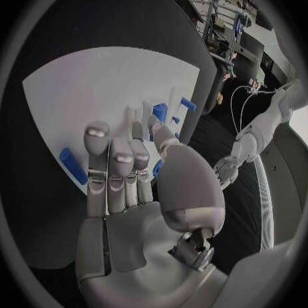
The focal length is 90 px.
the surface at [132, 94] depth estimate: 12 centimetres.
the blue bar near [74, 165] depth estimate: 8 centimetres.
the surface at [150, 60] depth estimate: 10 centimetres.
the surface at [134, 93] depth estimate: 12 centimetres.
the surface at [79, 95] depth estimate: 7 centimetres.
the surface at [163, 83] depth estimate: 15 centimetres.
